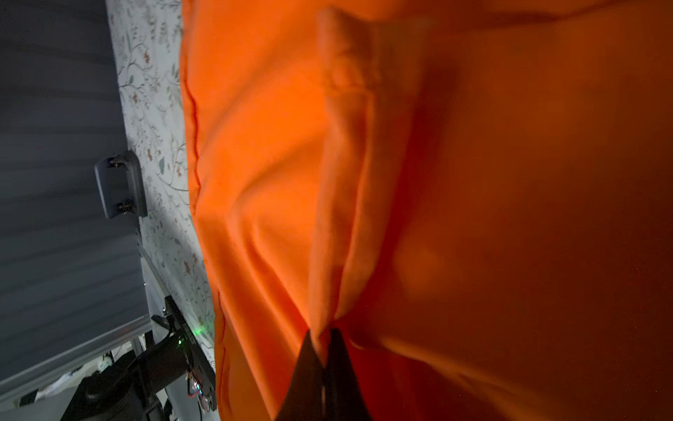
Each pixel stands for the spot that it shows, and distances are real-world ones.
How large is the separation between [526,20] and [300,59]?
0.069 meters

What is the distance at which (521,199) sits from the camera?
0.214ft

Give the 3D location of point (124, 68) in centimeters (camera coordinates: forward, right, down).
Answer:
(33.7, -29.1, -18.5)

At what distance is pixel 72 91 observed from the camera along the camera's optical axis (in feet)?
1.202

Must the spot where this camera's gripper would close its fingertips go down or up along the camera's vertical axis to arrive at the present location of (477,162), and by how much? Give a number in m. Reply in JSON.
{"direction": "up", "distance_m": 0.062}

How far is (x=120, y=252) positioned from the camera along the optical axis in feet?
1.760

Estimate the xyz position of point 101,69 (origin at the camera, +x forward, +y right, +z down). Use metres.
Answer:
(0.376, -0.361, -0.204)

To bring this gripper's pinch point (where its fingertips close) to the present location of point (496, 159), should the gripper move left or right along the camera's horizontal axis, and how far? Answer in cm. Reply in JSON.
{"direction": "right", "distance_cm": 4.6}

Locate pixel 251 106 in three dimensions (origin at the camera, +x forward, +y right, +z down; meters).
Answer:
(0.121, -0.038, -0.048)

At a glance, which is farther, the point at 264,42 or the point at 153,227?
the point at 153,227

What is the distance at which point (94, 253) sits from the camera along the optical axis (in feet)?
1.649

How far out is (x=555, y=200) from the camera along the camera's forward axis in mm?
62

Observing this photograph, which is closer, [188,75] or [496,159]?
[496,159]

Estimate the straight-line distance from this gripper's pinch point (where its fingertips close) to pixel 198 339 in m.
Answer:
0.374

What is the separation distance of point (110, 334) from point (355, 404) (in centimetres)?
81.4

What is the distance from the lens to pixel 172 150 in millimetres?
273

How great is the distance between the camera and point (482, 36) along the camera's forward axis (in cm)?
6.2

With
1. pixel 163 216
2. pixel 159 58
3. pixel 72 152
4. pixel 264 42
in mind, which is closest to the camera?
pixel 264 42

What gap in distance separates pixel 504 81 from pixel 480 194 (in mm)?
28

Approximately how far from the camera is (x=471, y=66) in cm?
6.3

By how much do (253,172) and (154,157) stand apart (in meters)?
0.284

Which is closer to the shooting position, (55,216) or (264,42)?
(264,42)

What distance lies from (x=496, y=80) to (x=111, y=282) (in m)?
0.765

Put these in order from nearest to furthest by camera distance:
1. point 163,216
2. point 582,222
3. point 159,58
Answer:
point 582,222 → point 159,58 → point 163,216

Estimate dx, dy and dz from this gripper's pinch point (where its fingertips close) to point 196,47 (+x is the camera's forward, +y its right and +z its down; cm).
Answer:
(6.6, -9.0, -15.2)

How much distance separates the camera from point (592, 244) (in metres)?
0.061

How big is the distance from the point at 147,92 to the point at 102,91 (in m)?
0.181
